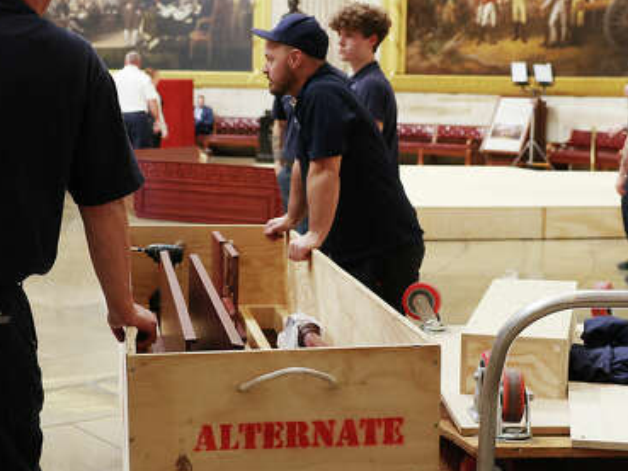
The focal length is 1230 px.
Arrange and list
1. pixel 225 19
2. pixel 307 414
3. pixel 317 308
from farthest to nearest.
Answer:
pixel 225 19, pixel 317 308, pixel 307 414

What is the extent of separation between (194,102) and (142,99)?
7.13m

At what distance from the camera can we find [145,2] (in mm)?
22927

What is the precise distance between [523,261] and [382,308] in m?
7.27

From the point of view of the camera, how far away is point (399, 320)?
3010 mm

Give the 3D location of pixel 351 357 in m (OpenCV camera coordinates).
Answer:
(0.08, 0.27, 2.74)

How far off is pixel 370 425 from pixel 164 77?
19876 mm

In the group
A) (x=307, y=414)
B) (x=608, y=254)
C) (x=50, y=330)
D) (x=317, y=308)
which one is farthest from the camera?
(x=608, y=254)

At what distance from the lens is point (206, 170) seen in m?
11.9

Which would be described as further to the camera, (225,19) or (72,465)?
(225,19)

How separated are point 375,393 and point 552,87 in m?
17.2

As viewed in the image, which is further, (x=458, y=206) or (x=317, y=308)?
(x=458, y=206)

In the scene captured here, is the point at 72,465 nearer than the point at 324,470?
No

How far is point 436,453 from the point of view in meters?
2.79

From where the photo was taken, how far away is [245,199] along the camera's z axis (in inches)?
457

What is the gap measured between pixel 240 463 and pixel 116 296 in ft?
1.58

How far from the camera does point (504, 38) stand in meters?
20.0

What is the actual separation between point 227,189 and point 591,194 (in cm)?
409

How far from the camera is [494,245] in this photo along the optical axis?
445 inches

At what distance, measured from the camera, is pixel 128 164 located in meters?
2.82

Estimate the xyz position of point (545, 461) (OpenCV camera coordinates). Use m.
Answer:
(0.71, 0.70, 3.74)

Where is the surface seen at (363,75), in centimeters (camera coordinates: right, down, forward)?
(21, -68, 525)

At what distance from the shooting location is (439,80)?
67.6 ft
